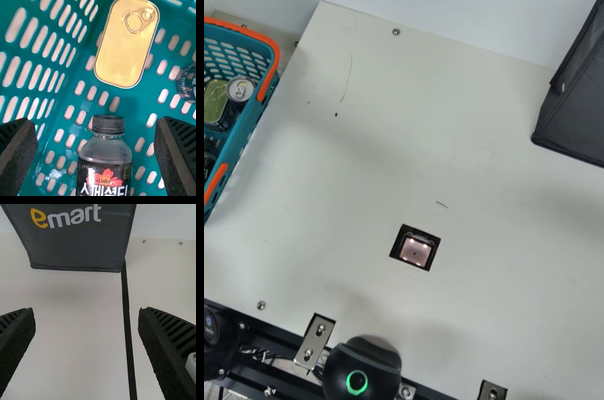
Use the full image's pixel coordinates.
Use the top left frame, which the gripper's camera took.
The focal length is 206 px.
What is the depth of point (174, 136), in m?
0.101
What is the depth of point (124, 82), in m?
0.234
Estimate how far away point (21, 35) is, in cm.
15.2
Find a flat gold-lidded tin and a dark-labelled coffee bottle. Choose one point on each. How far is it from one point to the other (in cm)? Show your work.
Flat gold-lidded tin: pixel (127, 40), depth ≈ 23.0 cm
Dark-labelled coffee bottle: pixel (103, 184), depth ≈ 22.3 cm
Gap in the image plane ≈ 16.1 cm
Depth gap = 23.0 - 22.3 = 0.7 cm
Distance = √(gap in the image plane² + depth gap²) = √(16.1² + 0.7²) = 16.1 cm
